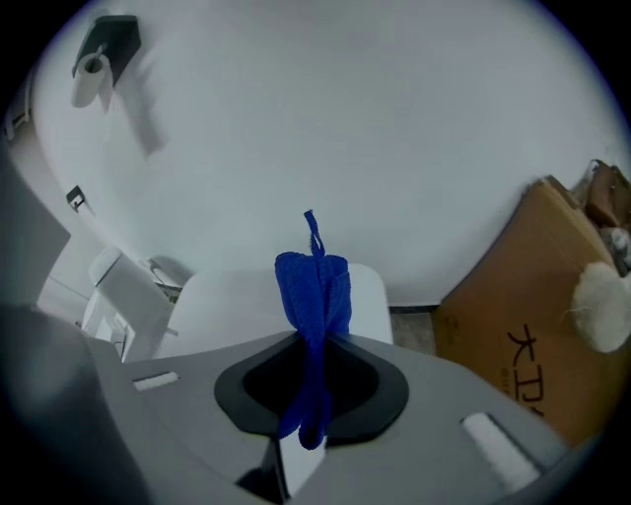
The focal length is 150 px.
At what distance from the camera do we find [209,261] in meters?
0.527

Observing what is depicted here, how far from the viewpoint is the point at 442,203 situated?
236mm

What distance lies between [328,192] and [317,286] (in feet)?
0.709

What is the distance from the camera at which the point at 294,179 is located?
25.4cm

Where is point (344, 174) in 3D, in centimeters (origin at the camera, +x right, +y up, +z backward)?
(4.9, 13.8, -23.6)

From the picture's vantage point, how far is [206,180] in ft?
0.878

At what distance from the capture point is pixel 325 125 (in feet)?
0.593

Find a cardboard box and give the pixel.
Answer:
(536,325)

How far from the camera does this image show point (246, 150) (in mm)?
218

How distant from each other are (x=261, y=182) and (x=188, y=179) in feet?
0.639

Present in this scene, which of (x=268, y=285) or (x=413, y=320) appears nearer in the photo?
(x=268, y=285)

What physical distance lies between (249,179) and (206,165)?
0.104 metres

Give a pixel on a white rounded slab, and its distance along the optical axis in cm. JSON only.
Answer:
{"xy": [246, 306], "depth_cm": 22.0}

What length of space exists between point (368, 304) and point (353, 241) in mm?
188

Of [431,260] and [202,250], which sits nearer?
[431,260]

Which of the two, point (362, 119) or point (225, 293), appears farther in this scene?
point (225, 293)

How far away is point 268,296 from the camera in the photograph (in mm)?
226

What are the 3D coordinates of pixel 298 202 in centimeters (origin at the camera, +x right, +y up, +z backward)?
(-3.6, 10.5, -29.2)

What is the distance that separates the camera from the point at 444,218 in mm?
258
